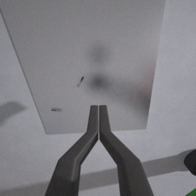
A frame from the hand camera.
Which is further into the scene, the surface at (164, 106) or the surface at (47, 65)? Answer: surface at (164, 106)
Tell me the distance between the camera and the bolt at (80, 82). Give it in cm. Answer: 17.1
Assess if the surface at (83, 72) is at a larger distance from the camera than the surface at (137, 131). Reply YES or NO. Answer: NO.
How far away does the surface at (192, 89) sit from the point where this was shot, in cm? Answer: 18.3
